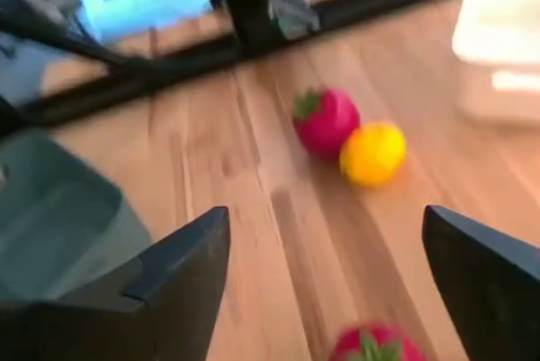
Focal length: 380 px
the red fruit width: 0.064 metres
